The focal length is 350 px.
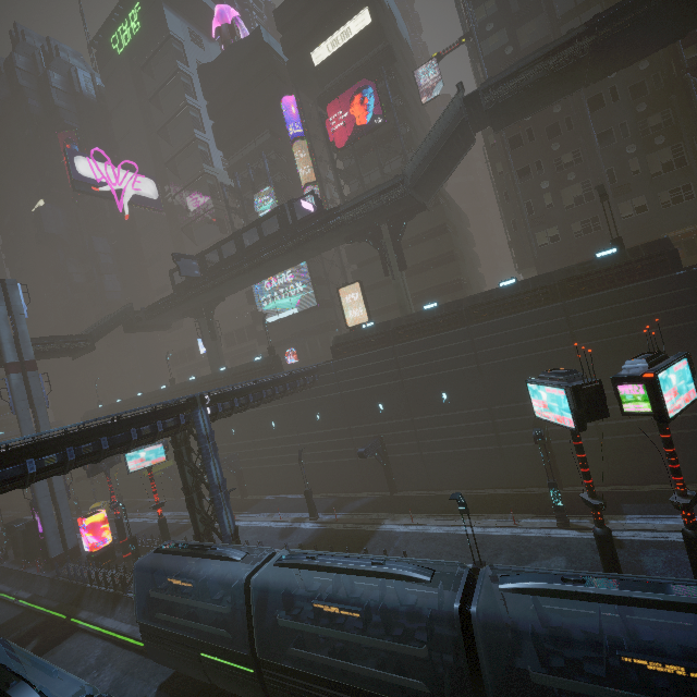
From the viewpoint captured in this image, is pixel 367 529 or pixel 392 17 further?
pixel 392 17

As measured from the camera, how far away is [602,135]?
2805 centimetres

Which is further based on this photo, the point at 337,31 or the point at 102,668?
the point at 337,31

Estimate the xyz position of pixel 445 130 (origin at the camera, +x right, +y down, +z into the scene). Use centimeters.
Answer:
(710, -1591, 2539)

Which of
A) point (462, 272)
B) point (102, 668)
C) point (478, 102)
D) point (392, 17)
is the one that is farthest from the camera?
point (392, 17)

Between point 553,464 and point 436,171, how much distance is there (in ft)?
76.1

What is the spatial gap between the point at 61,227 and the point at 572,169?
95083mm

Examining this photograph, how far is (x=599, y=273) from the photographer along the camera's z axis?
70.2ft

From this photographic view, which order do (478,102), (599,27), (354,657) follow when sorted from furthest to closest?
(478,102)
(599,27)
(354,657)

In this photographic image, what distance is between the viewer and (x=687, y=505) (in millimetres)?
10711

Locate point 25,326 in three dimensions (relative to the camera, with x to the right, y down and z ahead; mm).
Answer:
(-30895, -2136, 33344)

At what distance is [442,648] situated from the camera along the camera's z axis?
9953 millimetres

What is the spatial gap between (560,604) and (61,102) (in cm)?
10590

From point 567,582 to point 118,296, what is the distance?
83.5m

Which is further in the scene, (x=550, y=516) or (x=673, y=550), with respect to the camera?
(x=550, y=516)

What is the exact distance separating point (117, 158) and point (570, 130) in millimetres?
84250

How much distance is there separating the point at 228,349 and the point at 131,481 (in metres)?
23.5

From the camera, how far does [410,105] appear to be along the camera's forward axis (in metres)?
39.9

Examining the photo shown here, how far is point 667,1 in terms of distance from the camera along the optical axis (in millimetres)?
19094

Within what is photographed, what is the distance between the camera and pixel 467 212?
76000 mm

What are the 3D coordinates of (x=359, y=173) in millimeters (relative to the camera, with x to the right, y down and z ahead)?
(1237, -18903, 37688)

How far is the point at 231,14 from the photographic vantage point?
4875 centimetres

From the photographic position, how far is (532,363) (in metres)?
23.3
